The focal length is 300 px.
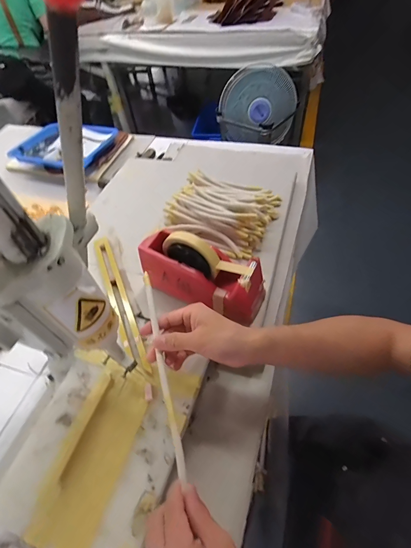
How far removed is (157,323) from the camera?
0.407 metres

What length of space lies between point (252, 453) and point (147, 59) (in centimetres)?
193.7

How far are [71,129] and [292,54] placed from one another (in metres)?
1.710

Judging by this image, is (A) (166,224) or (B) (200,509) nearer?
(B) (200,509)

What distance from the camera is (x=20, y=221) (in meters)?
0.211

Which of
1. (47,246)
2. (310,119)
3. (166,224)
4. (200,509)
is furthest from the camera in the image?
(310,119)

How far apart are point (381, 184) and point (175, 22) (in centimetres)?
143.9

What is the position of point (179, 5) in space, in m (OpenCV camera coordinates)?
(-0.159, -1.658, 1.826)

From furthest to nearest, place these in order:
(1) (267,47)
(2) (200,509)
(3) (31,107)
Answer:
(3) (31,107)
(1) (267,47)
(2) (200,509)

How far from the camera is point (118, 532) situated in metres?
0.334

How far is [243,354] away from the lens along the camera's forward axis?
14.66 inches

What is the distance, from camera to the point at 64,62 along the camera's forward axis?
192 mm

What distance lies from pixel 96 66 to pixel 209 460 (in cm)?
210.3

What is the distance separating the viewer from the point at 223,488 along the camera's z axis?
0.391 m

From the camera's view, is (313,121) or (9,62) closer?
(9,62)

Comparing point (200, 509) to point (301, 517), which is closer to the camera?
point (200, 509)

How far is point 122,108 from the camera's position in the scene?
192.6 centimetres

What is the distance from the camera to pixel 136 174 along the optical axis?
0.753 meters

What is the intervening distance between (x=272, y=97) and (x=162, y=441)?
167.0cm

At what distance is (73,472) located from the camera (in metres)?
0.374

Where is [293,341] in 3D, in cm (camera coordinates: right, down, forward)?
(11.6, 8.9, 39.1)

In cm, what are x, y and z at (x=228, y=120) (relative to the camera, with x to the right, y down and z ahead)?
(12.0, -80.2, 155.3)

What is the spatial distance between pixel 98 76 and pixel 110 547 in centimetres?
216.2
